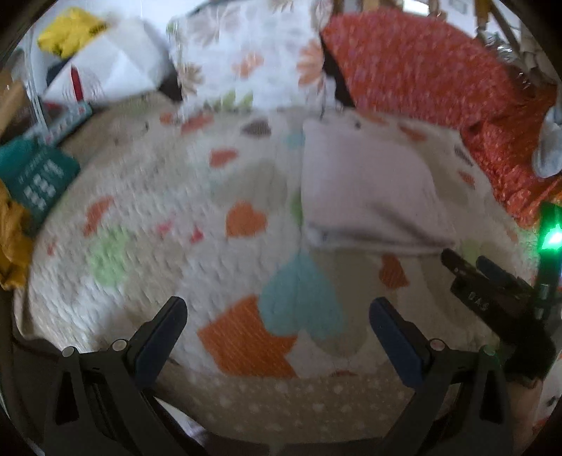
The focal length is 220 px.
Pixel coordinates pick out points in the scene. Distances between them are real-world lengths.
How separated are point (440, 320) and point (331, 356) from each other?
13.7 centimetres

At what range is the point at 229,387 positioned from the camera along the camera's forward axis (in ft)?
0.542

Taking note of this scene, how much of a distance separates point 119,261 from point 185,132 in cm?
34.1

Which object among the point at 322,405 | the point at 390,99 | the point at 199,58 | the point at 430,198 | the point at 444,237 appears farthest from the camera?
the point at 390,99

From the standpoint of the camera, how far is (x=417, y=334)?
0.067 metres

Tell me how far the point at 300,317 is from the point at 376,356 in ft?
0.288

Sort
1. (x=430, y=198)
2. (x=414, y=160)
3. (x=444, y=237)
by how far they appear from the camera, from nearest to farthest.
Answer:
(x=444, y=237), (x=430, y=198), (x=414, y=160)

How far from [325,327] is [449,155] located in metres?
0.524

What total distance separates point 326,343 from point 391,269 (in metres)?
0.113

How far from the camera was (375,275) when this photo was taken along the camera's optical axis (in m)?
0.219

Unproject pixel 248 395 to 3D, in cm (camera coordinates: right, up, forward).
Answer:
(-2.8, -15.1, 16.2)

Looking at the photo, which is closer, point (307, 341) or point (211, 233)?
point (307, 341)

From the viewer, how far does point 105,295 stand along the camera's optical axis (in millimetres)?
201

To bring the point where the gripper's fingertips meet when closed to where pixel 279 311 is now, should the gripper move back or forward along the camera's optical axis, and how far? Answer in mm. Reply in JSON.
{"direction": "forward", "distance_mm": 70}

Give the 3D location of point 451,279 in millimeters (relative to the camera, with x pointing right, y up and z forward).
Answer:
(225, -58, 211)

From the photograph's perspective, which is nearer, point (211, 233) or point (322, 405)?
point (322, 405)

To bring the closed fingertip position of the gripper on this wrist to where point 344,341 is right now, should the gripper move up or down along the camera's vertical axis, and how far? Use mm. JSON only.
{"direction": "down", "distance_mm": 66}

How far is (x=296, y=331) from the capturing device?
0.189m

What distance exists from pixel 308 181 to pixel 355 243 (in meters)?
0.091

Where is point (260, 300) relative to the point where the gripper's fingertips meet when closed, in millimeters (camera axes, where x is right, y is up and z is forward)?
(-17, -30, 77)

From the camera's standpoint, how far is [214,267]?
0.228 m

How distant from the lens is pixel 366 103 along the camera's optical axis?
1.723ft

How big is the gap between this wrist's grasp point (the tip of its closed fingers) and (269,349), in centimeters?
8.8

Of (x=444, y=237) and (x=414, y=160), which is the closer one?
(x=444, y=237)

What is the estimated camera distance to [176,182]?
32.7cm

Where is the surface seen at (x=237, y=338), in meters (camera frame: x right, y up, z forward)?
(-0.039, -0.098, 0.187)

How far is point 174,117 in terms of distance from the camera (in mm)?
460
